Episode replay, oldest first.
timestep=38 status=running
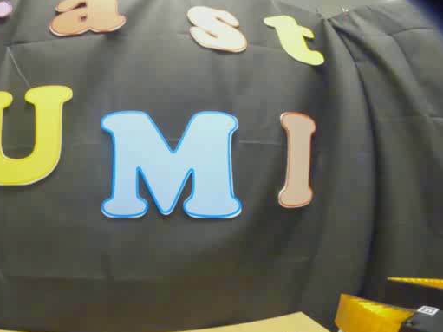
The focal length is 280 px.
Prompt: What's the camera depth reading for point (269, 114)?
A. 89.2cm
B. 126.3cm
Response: A. 89.2cm

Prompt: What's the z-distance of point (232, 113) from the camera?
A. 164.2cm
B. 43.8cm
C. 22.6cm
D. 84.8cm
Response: D. 84.8cm

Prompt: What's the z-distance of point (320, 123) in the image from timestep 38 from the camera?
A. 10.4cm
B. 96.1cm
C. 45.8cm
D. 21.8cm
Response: B. 96.1cm

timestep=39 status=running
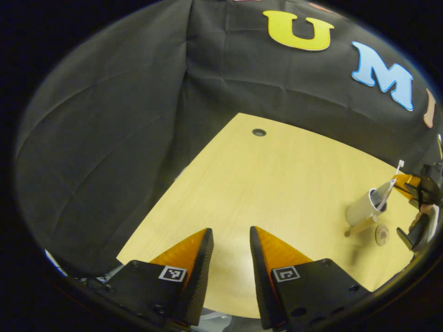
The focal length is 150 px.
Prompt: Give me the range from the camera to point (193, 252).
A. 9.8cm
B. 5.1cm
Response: A. 9.8cm

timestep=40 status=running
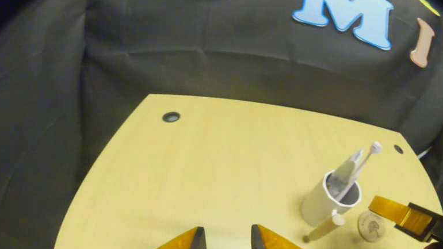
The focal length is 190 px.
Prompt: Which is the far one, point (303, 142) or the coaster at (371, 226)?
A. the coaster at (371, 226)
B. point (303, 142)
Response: B. point (303, 142)

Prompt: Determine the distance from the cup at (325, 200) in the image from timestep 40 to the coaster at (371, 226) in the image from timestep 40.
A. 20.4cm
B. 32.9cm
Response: A. 20.4cm

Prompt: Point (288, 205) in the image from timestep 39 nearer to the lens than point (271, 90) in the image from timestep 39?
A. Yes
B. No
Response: A. Yes

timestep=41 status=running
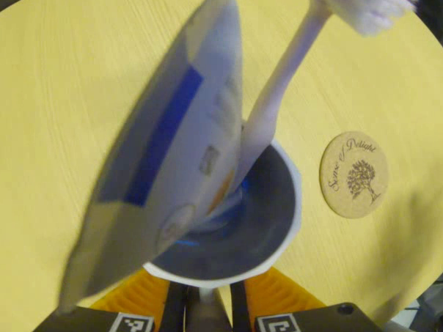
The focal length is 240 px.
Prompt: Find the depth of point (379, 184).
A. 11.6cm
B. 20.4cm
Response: B. 20.4cm

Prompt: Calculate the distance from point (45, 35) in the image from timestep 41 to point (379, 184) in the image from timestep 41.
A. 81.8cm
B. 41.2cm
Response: B. 41.2cm

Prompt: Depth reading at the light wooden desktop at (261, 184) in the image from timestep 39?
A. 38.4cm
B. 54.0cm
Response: A. 38.4cm

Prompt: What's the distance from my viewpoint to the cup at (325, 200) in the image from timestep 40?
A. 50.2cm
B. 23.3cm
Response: B. 23.3cm

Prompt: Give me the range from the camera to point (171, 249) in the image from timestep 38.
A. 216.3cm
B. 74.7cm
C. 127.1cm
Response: B. 74.7cm

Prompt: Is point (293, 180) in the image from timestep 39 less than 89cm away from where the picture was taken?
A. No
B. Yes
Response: B. Yes

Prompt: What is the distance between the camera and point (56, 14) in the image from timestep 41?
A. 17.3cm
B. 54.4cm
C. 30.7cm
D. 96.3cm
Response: A. 17.3cm

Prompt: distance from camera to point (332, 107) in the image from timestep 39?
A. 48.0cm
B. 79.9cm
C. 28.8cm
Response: A. 48.0cm

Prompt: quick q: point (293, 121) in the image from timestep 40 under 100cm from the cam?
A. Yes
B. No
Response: A. Yes

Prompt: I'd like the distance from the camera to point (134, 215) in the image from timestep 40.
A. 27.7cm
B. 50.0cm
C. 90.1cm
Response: A. 27.7cm

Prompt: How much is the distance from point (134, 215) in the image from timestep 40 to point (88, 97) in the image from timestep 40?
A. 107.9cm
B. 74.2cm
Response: B. 74.2cm

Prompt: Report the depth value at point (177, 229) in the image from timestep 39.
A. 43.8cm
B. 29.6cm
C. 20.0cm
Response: B. 29.6cm

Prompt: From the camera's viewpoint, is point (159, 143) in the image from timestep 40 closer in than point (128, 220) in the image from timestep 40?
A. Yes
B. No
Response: B. No

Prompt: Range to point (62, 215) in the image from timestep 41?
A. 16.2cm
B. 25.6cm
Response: A. 16.2cm

